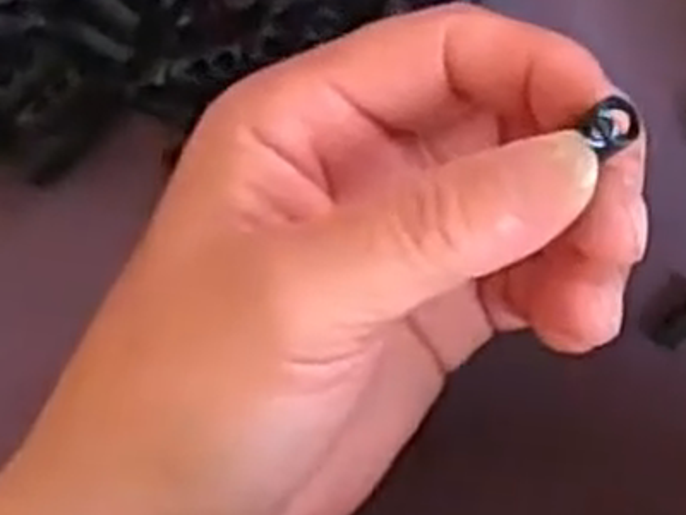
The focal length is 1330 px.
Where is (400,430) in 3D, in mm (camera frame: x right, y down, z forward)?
(13, 36, 283)

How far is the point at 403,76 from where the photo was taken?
0.248 m

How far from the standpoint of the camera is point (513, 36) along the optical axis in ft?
0.783

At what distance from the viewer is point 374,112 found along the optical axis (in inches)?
9.84

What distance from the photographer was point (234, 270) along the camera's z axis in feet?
0.775

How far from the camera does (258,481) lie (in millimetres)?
244

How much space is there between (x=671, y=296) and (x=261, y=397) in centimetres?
11.7

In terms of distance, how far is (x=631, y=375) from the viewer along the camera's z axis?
313 mm

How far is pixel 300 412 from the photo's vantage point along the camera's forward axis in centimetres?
23.9

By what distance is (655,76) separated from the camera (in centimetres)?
29.7

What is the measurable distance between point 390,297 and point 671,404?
111mm

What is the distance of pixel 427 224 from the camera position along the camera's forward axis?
0.225 metres

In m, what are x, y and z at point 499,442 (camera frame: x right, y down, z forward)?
(0.039, 0.046, 0.334)

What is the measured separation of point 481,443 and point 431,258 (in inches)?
4.79

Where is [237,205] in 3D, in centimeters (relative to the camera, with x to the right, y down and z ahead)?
(-1.8, -1.0, 24.6)
